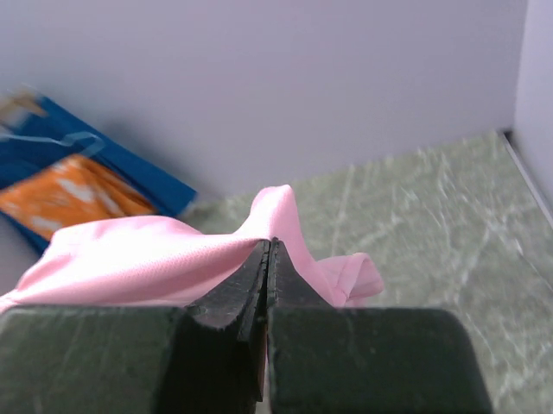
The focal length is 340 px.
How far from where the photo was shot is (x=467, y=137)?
0.771 metres

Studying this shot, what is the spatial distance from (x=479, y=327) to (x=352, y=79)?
1.655ft

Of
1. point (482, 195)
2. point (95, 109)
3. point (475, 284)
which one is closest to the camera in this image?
point (475, 284)

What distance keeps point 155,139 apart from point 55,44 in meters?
0.268

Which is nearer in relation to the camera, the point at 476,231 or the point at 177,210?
the point at 476,231

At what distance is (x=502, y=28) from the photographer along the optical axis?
0.596m

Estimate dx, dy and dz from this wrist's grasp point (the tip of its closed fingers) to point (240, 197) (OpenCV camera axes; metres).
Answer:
(-0.115, -0.042, 0.804)

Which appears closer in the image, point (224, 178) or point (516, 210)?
point (516, 210)

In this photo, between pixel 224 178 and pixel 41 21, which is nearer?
pixel 41 21

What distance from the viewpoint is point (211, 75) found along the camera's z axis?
699mm

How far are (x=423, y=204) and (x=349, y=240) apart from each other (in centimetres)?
17.1

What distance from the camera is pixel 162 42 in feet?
2.141

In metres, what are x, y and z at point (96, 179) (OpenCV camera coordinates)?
(-0.421, -0.057, 0.759)

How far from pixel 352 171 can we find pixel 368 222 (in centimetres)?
16.5

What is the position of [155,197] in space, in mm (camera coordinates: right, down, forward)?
(-314, -18, 835)

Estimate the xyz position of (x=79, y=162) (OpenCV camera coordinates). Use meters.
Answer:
(-0.440, -0.092, 0.724)

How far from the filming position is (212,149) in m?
0.851

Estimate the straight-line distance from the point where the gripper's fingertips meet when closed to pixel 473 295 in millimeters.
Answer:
543

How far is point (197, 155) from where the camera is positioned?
2.853 ft

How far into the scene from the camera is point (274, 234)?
0.523 ft

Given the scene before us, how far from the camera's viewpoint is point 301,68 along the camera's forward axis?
2.219ft

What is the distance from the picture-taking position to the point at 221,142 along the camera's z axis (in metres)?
0.832

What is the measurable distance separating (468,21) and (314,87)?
29.7 centimetres

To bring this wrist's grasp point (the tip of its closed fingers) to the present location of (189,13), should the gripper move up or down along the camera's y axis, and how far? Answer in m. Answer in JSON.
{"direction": "up", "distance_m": 0.367}

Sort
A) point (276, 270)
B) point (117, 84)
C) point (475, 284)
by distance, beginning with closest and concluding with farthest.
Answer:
point (276, 270), point (475, 284), point (117, 84)

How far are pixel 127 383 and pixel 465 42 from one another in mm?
753

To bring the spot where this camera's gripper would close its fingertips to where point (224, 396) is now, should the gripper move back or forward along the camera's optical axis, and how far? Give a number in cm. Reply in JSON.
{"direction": "back", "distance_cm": 9.2}
